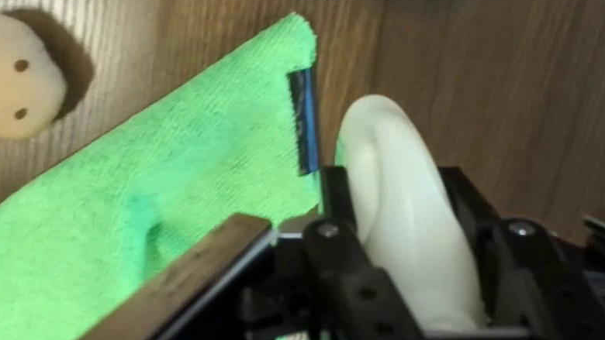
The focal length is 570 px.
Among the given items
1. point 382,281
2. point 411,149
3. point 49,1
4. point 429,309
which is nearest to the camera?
point 382,281

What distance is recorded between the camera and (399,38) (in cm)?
25.5

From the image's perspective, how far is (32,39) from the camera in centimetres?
22.7

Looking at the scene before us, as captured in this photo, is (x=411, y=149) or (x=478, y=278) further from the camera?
(x=411, y=149)

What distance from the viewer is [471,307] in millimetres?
126

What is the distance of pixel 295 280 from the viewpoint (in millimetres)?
121

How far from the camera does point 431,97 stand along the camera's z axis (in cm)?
26.5

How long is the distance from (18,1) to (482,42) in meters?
0.205

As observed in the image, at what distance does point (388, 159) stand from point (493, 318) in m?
0.051

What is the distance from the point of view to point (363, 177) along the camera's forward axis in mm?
157

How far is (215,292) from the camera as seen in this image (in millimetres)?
104

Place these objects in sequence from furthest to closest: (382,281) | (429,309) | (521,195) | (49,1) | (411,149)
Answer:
1. (521,195)
2. (49,1)
3. (411,149)
4. (429,309)
5. (382,281)

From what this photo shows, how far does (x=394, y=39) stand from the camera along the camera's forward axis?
25.5 cm

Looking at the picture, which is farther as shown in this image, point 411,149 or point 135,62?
point 135,62

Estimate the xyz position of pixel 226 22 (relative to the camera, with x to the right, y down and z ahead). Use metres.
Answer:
(-0.033, -0.065, 0.249)

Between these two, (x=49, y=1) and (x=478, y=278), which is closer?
(x=478, y=278)

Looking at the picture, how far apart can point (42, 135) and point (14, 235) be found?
48 millimetres

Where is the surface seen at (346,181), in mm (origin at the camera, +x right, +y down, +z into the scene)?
(12, 3, 153)

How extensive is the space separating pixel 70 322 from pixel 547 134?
0.252 metres

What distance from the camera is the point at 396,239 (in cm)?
13.8

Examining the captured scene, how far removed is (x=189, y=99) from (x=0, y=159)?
0.099m

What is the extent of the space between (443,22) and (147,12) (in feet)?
0.430

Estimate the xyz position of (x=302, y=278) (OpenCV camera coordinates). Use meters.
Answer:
(0.000, 0.023, 0.121)
